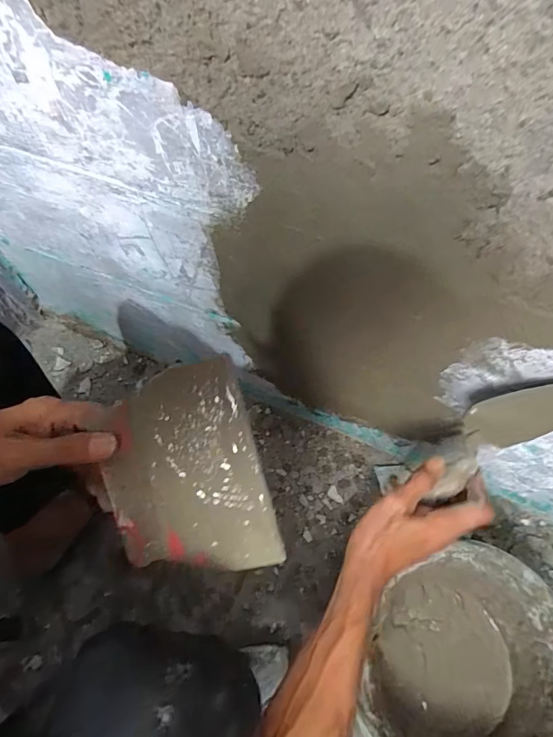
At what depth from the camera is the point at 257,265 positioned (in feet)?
1.61

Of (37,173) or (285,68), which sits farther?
(37,173)

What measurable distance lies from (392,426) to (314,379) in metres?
0.15

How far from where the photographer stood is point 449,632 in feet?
1.99

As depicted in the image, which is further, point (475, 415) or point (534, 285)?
point (475, 415)

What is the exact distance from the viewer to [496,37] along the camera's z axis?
241mm

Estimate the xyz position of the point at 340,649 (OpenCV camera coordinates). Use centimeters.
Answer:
(5.7, 25.0, 37.5)

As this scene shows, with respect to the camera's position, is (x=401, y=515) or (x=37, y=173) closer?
(x=401, y=515)

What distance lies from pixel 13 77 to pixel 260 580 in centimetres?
73.7

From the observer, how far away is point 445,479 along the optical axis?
17.55 inches

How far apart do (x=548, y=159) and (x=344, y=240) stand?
0.552ft

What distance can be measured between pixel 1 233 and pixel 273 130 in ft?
1.98

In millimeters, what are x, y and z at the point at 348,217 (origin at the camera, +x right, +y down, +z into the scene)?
(64, -135, 378)

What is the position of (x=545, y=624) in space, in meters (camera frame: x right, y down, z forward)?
(0.332, 0.316, 0.521)

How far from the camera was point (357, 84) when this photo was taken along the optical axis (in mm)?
285

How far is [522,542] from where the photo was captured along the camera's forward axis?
2.343ft

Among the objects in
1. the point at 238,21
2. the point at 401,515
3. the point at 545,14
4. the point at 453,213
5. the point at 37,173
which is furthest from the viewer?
the point at 37,173

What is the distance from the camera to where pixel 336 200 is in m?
0.37

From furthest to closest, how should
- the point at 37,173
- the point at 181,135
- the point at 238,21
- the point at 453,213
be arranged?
the point at 37,173, the point at 181,135, the point at 453,213, the point at 238,21

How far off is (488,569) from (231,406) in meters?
0.45

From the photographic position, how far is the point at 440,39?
25.3 cm

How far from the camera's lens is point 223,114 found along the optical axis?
353 mm

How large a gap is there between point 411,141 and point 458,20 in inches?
2.80
